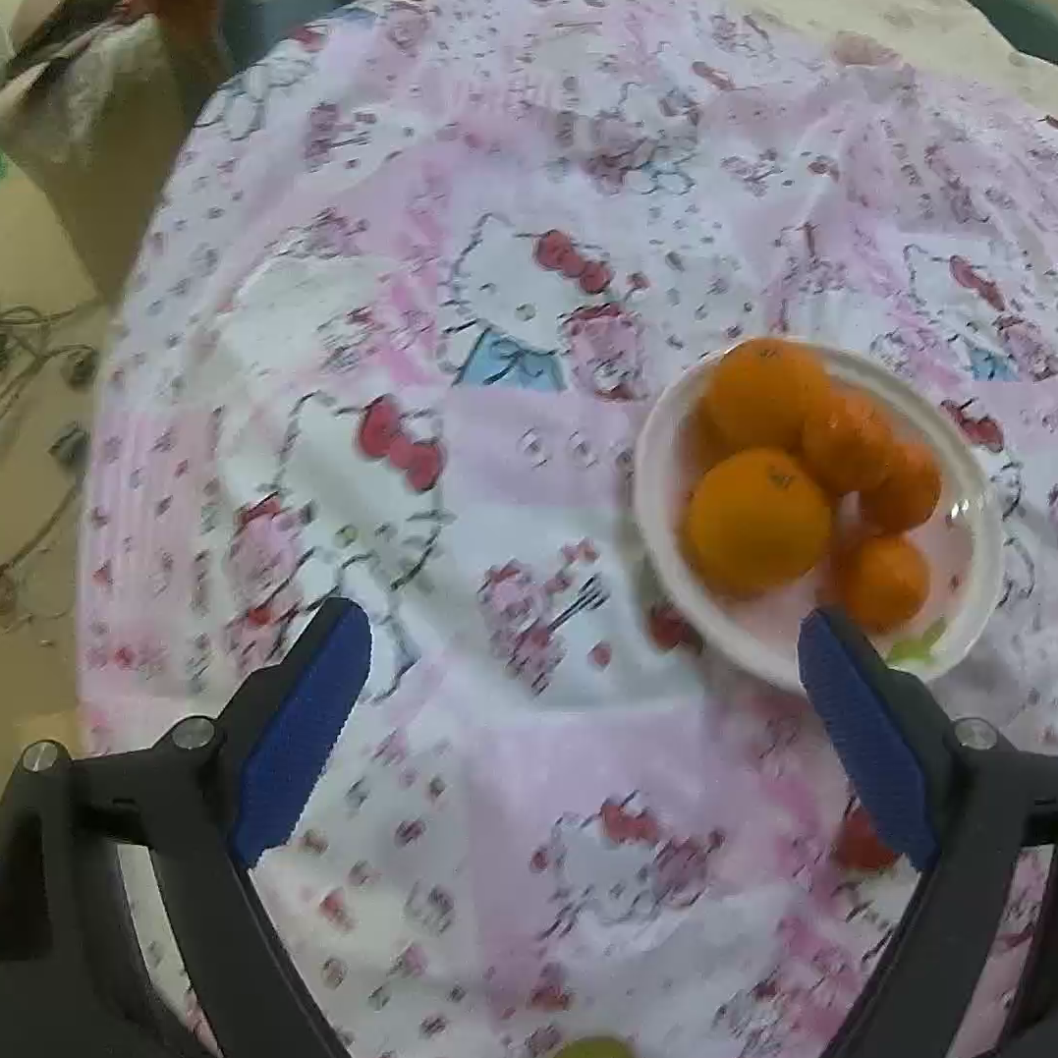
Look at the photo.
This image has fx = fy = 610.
Prompt: Where along the depth axis is the pink cartoon-print cloth near (439, 243), counting from the camera, in inches? Number only.
Response: 13.1

Prompt: how wide would u say the large orange near (755, 530) is
Report lengths in inches. Number only.
Response: 2.4

Prompt: How long would a straight line from the pink cartoon-print cloth near (439, 243) to the large orange near (755, 530) be, in inches? Number only.
Response: 9.3

